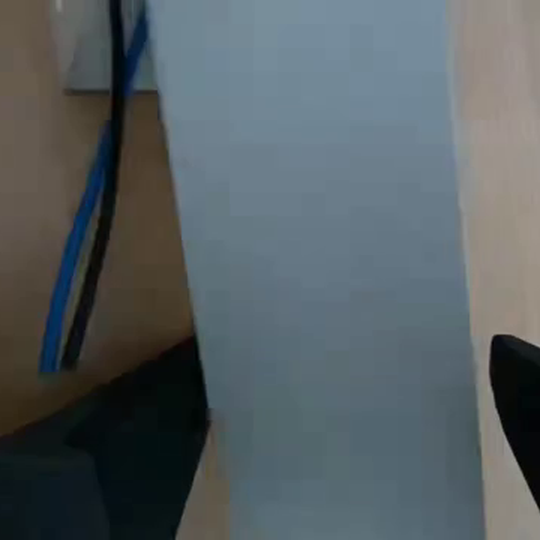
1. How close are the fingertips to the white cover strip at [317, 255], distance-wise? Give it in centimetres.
Around 3.5 cm to the white cover strip at [317, 255].
